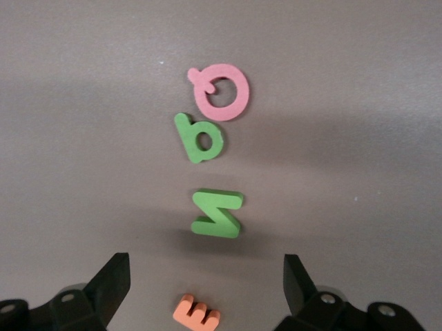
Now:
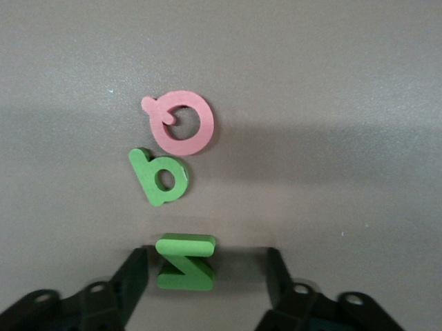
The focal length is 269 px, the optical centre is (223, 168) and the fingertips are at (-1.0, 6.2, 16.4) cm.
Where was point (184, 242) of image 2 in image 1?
[217, 195]
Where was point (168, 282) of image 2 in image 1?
[201, 228]
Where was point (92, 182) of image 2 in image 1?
[141, 141]
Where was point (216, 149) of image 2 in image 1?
[249, 117]
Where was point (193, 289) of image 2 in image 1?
[221, 237]
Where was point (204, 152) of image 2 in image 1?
[239, 118]
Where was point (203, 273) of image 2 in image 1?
[231, 223]
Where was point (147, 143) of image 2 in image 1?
[190, 109]
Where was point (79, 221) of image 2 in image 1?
[129, 173]
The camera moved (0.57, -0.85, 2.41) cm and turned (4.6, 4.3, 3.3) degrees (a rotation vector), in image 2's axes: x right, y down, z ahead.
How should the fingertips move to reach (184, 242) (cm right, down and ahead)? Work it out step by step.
Same point in image 1: (217, 195)
Lens distortion: small
With the camera's turn undone = (217, 195) rotated by (-4.6, -4.3, -3.3) degrees = (199, 218)
Disparity in y = 218 - 242 = -24 px
Pixels from centre = 218 - 168 = 50 px
Depth = (focal length * move down - pixels from centre * move ahead) / disparity = (269 * (-0.85) - 50 * 2.41) / (-24) = (-228.65 - 120.5) / (-24) = -349.15 / (-24) = 14.5 cm
Right of the camera = (x - centre x) * depth / focal length = (184 - 223) * 14.5 / 269 = -2.1 cm
Down from the camera = (y - centre y) * depth / focal length = (242 - 168) * 14.5 / 269 = 4.0 cm
Offset = (right, down, depth) - fingertips = (-2.1, 4.0, 14.5) - (-1.0, 6.2, 16.4) = (-1.1, -2.2, -1.9) cm
If I closed now, would that point be between the fingertips? no
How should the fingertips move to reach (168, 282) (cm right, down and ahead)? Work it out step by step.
Same point in image 1: (201, 228)
Lens distortion: small
With the camera's turn undone = (201, 228) rotated by (-4.6, -4.3, -3.3) degrees = (184, 254)
Disparity in y = 254 - 282 = -28 px
Pixels from centre = 254 - 168 = 86 px
Depth = (focal length * move down - pixels from centre * move ahead) / disparity = (269 * (-0.85) - 86 * 2.41) / (-28) = (-228.65 - 207.26) / (-28) = -435.91 / (-28) = 15.6 cm
Right of the camera = (x - centre x) * depth / focal length = (168 - 223) * 15.6 / 269 = -3.2 cm
Down from the camera = (y - centre y) * depth / focal length = (282 - 168) * 15.6 / 269 = 6.6 cm
Offset = (right, down, depth) - fingertips = (-3.2, 6.6, 15.6) - (-1.0, 6.2, 16.4) = (-2.2, 0.4, -0.8) cm
If I closed now, would that point be between the fingertips? maybe
